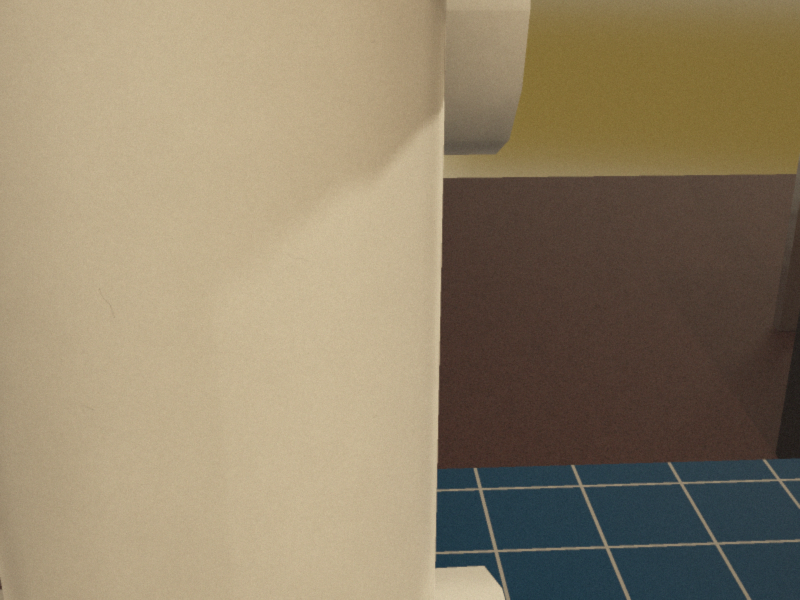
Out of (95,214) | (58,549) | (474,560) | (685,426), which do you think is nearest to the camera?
(95,214)

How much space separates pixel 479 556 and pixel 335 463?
1.052 feet

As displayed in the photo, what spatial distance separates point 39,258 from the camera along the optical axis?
0.442ft

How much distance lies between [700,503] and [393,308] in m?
0.39

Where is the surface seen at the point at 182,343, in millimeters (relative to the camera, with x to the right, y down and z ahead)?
(-29, 6, 136)

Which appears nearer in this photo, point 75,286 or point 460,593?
point 75,286

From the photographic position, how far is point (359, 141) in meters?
0.14

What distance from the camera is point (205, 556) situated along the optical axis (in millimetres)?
148

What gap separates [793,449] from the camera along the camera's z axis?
2.28 m

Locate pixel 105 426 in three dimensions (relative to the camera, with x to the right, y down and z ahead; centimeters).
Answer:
(-4.0, 1.7, 14.0)

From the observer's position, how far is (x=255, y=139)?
0.13 metres

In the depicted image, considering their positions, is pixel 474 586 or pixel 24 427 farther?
pixel 474 586

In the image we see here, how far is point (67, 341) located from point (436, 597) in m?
0.10

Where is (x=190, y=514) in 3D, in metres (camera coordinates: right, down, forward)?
(-0.030, 0.030, 0.145)

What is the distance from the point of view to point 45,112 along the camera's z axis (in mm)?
126

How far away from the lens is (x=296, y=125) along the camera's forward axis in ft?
0.43

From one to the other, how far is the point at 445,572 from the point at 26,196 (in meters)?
0.14

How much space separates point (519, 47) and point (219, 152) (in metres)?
0.17

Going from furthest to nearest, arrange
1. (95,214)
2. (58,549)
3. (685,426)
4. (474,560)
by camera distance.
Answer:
(685,426), (474,560), (58,549), (95,214)

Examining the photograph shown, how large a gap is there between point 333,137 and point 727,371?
9.196 feet

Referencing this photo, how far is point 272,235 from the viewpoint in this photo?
0.13 metres

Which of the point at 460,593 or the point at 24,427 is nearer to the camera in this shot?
the point at 24,427

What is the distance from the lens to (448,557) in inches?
17.86
